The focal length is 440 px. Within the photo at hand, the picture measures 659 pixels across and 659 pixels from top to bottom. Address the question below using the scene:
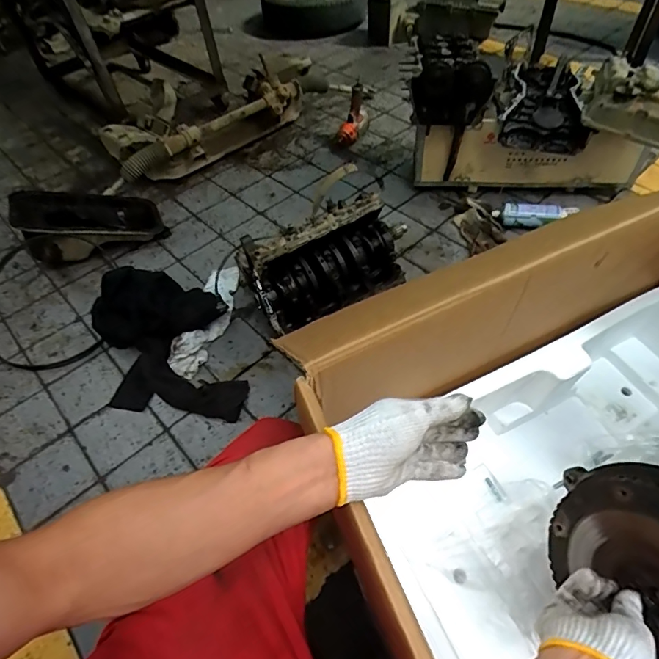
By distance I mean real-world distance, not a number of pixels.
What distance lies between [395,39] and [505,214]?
5.034 feet

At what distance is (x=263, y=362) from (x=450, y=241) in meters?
0.651

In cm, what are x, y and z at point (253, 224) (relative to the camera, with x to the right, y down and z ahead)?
(-23.9, -33.2, 137.6)

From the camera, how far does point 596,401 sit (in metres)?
0.875

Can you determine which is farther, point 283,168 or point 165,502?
point 283,168

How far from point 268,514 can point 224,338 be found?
2.553ft

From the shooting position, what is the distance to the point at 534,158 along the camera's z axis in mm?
1307

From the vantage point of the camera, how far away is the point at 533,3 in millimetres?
2202

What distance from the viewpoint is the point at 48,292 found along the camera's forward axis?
124.2 centimetres

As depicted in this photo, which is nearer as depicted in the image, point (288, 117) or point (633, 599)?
point (633, 599)

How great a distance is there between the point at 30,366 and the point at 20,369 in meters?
0.026

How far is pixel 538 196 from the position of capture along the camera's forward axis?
54.59 inches

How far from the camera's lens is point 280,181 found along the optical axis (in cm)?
156.1

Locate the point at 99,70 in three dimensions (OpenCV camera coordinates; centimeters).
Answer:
(-72.5, -81.8, 137.7)

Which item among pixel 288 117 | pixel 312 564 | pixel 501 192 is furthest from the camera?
pixel 288 117

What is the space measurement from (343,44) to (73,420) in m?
2.084

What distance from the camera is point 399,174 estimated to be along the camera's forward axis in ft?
5.027

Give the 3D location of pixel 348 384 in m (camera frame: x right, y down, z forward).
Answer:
(0.025, 0.071, 0.559)

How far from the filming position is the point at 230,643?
46.4 cm

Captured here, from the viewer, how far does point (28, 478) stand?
2.979 feet

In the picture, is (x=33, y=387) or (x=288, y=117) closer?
(x=33, y=387)

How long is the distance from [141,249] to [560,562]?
4.216 feet

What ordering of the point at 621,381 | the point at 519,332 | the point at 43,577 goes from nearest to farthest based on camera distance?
the point at 43,577 < the point at 519,332 < the point at 621,381
